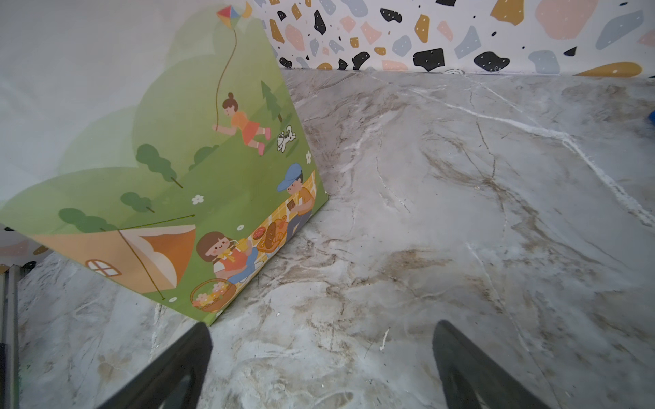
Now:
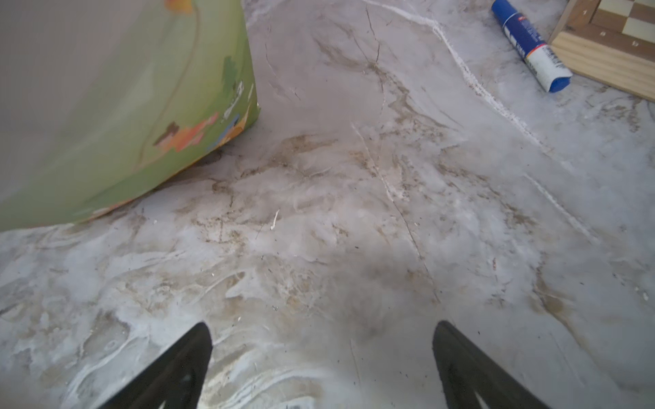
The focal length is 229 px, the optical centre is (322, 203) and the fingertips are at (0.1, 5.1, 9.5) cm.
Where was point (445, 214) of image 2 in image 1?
[616, 391]
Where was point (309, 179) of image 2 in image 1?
[420, 300]
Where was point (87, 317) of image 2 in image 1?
[220, 394]
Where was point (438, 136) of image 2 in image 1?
[587, 274]
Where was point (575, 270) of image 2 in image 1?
out of view
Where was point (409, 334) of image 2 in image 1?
out of view
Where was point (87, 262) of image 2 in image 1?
[226, 340]
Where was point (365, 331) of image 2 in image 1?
out of view
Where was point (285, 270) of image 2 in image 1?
[395, 406]
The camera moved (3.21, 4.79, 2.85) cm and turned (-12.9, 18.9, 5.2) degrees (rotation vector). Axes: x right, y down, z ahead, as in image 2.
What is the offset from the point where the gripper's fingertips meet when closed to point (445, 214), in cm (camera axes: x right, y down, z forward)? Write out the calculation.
In image 1: (616, 391)
Lens distortion: small, but non-square pixels can throw off triangulation
Depth by eye ≈ 19.2 cm
Right of the camera = (x − centre x) × depth / focal length = (445 − 322) × 19.2 / 229 = 10.3 cm
Down from the camera = (y − centre y) × depth / focal length = (214 − 203) × 19.2 / 229 = 0.9 cm
Offset = (right, down, depth) − fingertips = (10.3, 0.9, 19.2) − (0.1, 5.1, 9.5) = (10.2, -4.2, 9.7) cm
Would closing now pinch that exact spot? no
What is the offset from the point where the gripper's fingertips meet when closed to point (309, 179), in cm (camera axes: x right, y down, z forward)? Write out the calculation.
In image 1: (420, 300)
Lens distortion: small, but non-square pixels can throw off triangulation
Depth by eye ≈ 21.3 cm
Right of the camera = (x − centre x) × depth / focal length = (309 − 322) × 21.3 / 229 = -1.2 cm
Down from the camera = (y − centre y) × depth / focal length = (179 − 203) × 21.3 / 229 = -2.2 cm
Offset = (right, down, depth) − fingertips = (-1.2, -2.2, 21.3) − (0.1, 5.1, 9.5) = (-1.3, -7.3, 11.8) cm
Would closing now pinch that exact spot? no
